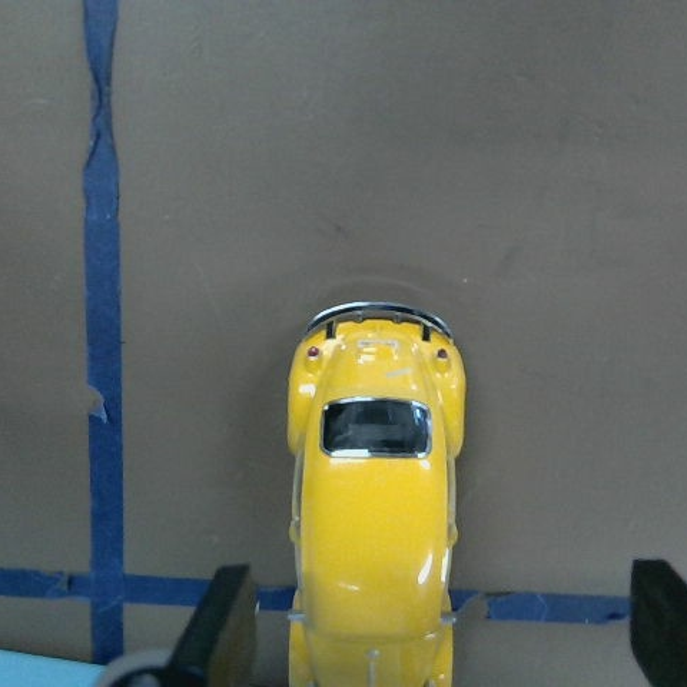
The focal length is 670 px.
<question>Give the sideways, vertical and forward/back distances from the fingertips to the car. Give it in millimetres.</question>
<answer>left: 15; up: 48; forward: 13</answer>
